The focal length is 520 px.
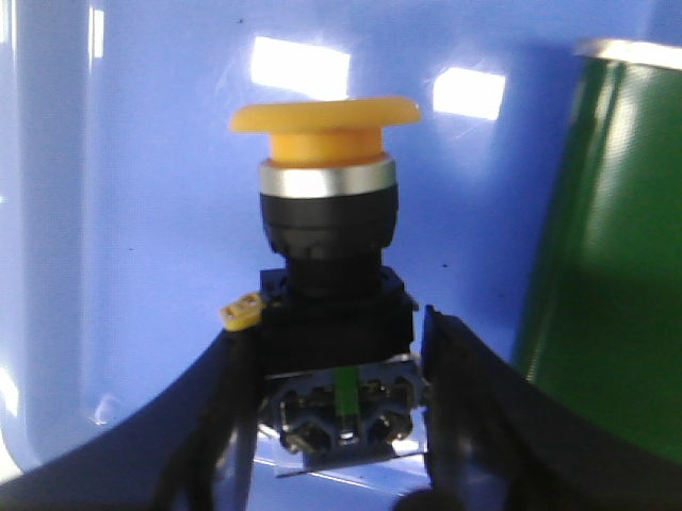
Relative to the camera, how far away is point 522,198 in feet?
0.70

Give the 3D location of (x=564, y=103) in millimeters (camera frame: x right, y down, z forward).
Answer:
(85, -49, 201)

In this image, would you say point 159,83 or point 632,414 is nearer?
point 632,414

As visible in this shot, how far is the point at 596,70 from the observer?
0.493ft

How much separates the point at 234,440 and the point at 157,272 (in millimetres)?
168

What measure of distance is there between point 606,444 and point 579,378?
10.8 cm

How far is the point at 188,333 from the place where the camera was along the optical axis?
0.832ft

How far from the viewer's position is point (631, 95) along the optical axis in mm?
145

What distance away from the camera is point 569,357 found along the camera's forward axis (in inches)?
6.62

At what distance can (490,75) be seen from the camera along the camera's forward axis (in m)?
0.20

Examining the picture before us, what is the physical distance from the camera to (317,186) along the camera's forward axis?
104 millimetres

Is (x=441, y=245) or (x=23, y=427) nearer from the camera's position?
(x=441, y=245)

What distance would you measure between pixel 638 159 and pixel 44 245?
0.24 meters

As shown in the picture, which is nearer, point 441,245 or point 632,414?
point 632,414

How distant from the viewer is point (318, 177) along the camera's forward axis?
0.341 ft

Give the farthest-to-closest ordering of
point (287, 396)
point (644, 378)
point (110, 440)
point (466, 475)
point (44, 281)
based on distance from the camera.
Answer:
point (44, 281) > point (644, 378) > point (287, 396) > point (466, 475) > point (110, 440)

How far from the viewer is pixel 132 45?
219 mm

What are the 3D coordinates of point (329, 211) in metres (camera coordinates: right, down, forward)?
(-0.002, -0.004, 0.105)

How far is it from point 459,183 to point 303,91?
0.07 metres

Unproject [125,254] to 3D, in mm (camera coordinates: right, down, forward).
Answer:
(-101, 11, 246)

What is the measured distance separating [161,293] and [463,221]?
14.4 cm

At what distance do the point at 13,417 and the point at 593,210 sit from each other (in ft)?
0.89

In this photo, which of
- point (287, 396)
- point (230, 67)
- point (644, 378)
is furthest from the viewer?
point (230, 67)
